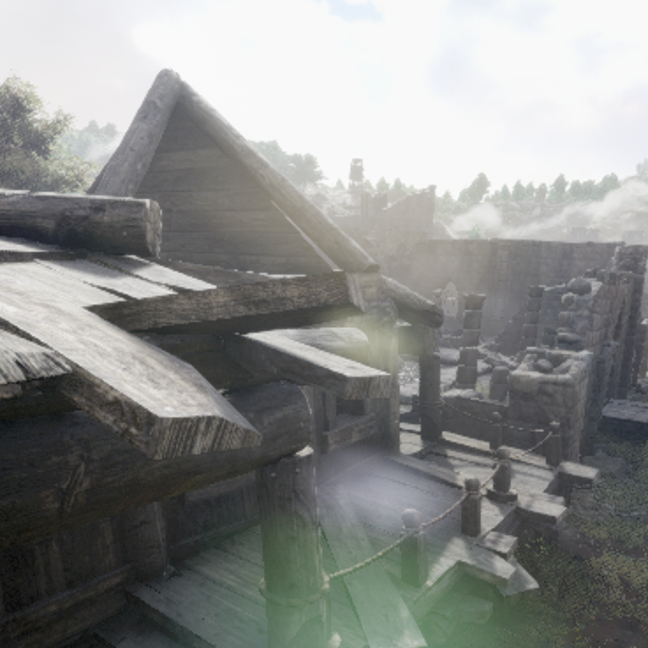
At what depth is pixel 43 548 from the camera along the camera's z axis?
4696mm

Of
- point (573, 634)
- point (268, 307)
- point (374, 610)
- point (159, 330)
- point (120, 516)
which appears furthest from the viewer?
point (573, 634)

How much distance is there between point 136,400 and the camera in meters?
1.74

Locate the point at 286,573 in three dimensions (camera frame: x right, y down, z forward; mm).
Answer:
(-268, 1782, 3837)

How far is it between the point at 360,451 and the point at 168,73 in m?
7.27

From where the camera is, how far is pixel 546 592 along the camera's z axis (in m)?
8.05

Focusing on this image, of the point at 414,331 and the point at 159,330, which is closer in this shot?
the point at 159,330

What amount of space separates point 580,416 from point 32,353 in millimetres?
11935

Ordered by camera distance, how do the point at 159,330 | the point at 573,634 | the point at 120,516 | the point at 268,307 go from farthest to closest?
the point at 573,634 → the point at 120,516 → the point at 159,330 → the point at 268,307

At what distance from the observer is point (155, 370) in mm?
2098

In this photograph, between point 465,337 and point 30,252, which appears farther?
point 465,337

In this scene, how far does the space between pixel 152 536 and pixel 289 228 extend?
5579mm

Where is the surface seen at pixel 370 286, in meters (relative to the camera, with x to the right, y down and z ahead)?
(0.73, -0.52, 8.60)

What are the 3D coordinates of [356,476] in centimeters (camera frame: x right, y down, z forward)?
(51, 237, 842)

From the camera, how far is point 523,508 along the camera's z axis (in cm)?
762

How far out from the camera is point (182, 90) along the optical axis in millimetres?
10762

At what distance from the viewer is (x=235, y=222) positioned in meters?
10.3

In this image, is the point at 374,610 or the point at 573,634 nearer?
the point at 374,610

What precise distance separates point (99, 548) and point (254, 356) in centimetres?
338

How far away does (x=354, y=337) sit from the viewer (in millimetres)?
4115

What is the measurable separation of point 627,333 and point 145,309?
24.3 metres

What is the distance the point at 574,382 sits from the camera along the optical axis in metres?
10.9

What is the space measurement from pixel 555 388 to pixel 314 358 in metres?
9.69
